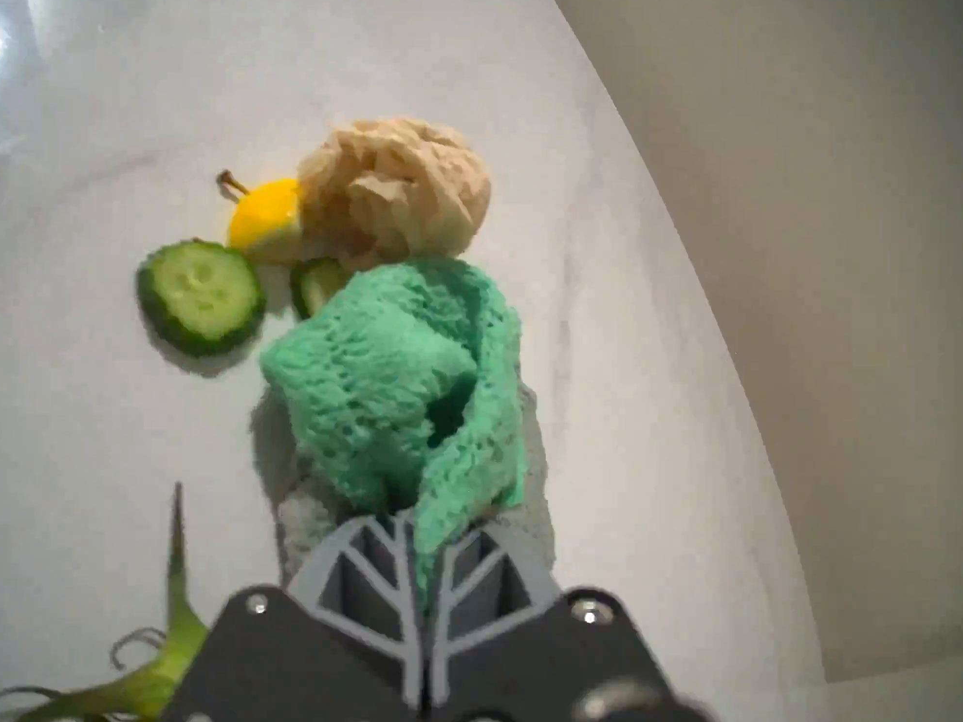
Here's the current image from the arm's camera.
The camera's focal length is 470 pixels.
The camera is 10 cm above the work surface.
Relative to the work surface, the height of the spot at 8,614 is 0 cm.
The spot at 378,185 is 3 cm above the work surface.
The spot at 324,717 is 4 cm above the work surface.
